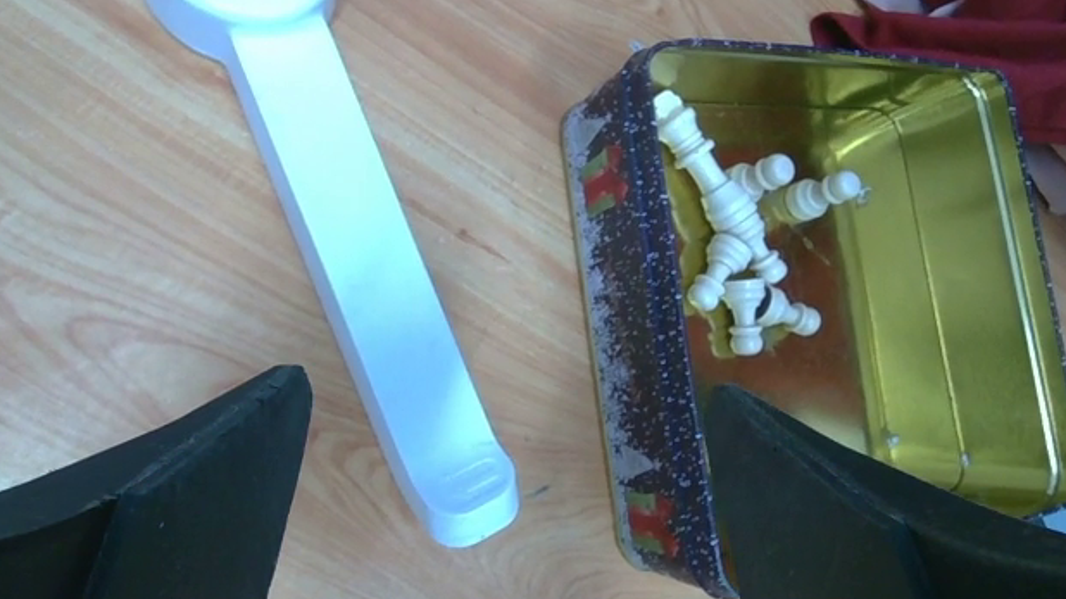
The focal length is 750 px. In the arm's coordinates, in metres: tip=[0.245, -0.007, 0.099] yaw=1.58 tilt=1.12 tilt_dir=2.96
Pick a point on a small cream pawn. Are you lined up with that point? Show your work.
Small cream pawn: at (730, 254)
Spot straight below the gripper: (412, 413)
Error right in the image ≈ 0.115 m
Error up in the image ≈ 0.061 m
Image right, in the arm's axes = (cos(yaw), sin(yaw)) = (cos(1.58), sin(1.58)) = (-0.009, 1.000)
Image up, in the arm's axes = (-sin(yaw), cos(yaw)) = (-1.000, -0.009)
Move = error right × image right + error up × image up = 0.115 × (-0.009, 1.000) + 0.061 × (-1.000, -0.009) = (-0.062, 0.114) m
New position = tip + move = (0.245, -0.007) + (-0.062, 0.114) = (0.183, 0.107) m
Distance to move = √((-0.062)² + 0.114²) = 0.130 m
Lined up (within 0.02 m)? 0.130 ≥ 0.02, so no
